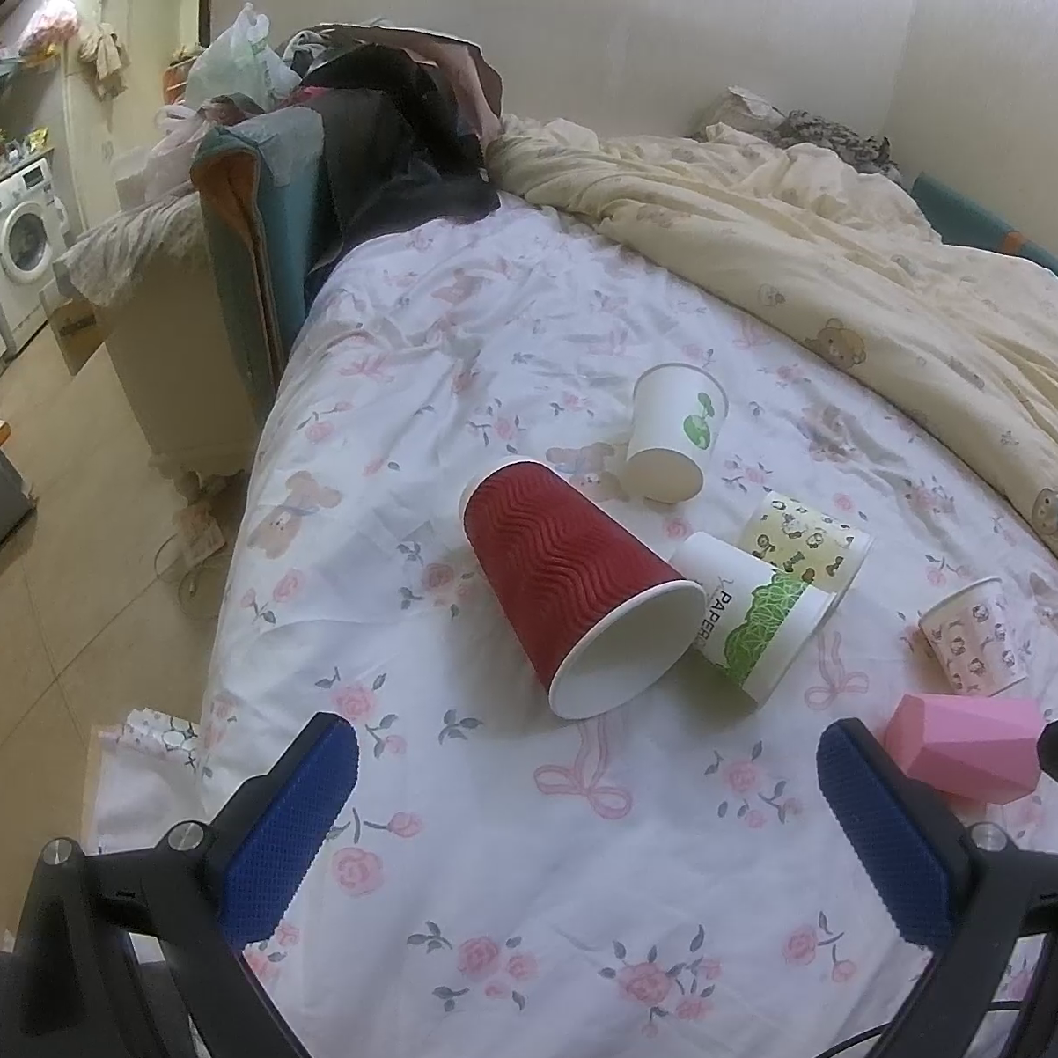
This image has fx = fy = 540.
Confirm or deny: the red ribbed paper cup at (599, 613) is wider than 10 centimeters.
No.
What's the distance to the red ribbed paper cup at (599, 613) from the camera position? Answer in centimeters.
It's 20.8 centimeters away.
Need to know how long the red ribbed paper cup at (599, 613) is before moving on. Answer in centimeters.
It comes to about 13.2 centimeters.
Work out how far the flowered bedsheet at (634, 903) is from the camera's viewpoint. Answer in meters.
0.205 meters from the camera.
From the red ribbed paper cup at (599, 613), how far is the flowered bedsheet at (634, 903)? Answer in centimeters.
Somewhere around 13.1 centimeters.
